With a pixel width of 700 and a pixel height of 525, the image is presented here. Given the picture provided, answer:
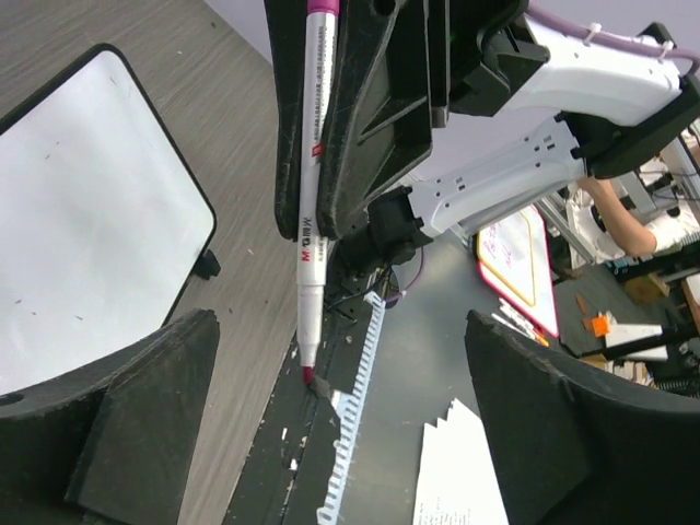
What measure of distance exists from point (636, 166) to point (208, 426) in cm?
50.8

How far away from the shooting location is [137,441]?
0.295 feet

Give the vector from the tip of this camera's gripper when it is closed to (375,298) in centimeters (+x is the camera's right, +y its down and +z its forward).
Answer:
(4.1, 3.2, 51.0)

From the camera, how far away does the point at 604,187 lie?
1266mm

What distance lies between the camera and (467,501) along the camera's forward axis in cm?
61.1

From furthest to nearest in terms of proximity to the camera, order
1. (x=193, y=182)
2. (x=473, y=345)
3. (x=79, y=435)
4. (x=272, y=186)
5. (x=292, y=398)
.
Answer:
(x=272, y=186) → (x=292, y=398) → (x=193, y=182) → (x=473, y=345) → (x=79, y=435)

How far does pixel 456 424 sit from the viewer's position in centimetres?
66.3

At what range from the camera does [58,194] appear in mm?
299

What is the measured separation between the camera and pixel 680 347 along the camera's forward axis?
326.5cm

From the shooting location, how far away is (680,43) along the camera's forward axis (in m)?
0.617

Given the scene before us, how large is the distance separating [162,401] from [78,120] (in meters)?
0.297

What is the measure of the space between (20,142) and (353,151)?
25.0 centimetres

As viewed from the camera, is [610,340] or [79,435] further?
[610,340]

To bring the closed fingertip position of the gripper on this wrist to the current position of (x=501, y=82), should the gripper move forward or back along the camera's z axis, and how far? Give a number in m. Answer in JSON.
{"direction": "forward", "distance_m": 0.125}

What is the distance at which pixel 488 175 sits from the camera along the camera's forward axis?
49.8 centimetres

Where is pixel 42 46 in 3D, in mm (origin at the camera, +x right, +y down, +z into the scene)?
(-336, -238, 462)

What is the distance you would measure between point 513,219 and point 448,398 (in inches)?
23.44

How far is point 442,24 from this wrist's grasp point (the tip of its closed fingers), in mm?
128

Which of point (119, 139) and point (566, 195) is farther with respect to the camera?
point (566, 195)

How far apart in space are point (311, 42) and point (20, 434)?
135 millimetres

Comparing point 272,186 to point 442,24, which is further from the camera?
point 272,186

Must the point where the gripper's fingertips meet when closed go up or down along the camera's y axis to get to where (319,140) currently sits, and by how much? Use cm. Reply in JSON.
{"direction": "up", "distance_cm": 6.0}

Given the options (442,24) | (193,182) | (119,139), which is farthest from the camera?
(193,182)

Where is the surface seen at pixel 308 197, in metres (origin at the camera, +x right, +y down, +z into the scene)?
(-0.014, -0.023, 0.144)

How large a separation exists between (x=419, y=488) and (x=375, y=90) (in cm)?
54.5

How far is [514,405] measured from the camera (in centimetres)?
10.7

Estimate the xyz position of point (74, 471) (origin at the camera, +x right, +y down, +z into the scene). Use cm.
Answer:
(-4.5, 3.4, 6.9)
